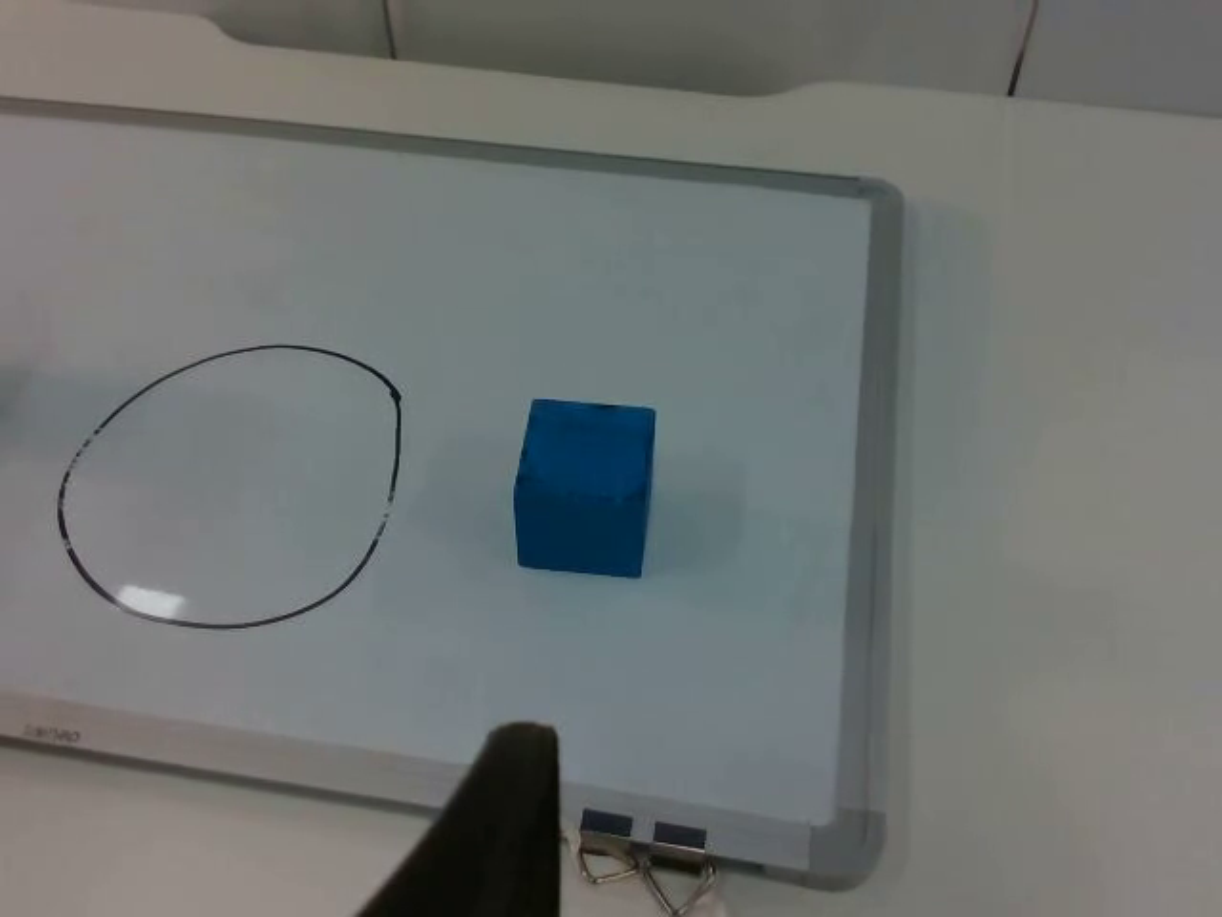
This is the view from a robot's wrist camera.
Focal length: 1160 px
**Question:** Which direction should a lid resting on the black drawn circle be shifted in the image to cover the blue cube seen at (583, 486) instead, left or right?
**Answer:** right

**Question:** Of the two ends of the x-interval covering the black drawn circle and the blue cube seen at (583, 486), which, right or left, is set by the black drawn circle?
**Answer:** left

